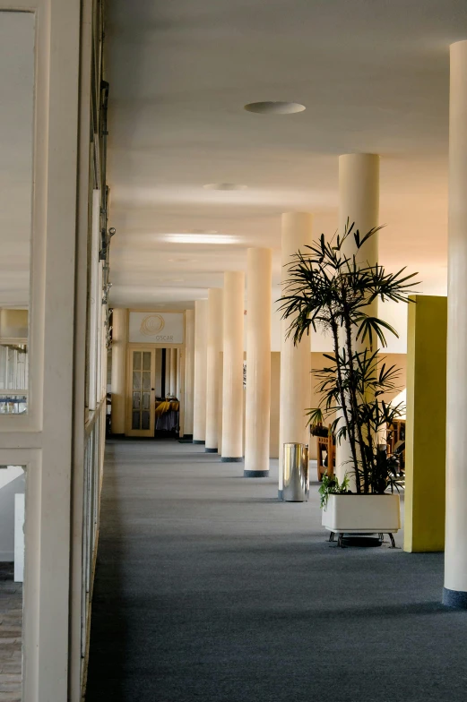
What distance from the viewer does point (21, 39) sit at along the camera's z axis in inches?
99.7

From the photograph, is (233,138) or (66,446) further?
(233,138)

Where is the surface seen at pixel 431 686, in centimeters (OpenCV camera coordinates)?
(83, 141, 398)

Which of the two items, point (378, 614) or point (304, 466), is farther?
point (304, 466)

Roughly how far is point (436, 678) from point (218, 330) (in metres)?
15.4

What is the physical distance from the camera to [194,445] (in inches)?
862

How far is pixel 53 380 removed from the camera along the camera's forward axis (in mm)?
2494

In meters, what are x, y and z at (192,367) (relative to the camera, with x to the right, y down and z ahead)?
(-1.10, 0.44, 25.19)

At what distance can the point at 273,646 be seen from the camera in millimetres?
4570

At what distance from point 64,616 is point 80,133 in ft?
4.25

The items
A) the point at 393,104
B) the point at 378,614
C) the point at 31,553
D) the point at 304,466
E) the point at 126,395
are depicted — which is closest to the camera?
the point at 31,553

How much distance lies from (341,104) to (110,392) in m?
19.9

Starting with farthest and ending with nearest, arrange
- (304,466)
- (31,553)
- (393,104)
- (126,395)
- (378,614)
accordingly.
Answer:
(126,395) → (304,466) → (393,104) → (378,614) → (31,553)

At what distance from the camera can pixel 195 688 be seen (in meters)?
3.91

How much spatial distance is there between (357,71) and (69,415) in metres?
4.57

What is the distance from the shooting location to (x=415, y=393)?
7.55 metres

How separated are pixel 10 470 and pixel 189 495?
28.9ft

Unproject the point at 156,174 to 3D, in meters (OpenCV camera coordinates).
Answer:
(-0.76, -1.75, 9.38)

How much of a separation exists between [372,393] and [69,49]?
20.1 feet

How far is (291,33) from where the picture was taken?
570cm

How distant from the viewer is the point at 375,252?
8258 mm

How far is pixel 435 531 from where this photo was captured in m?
7.62

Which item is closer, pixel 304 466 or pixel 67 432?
pixel 67 432
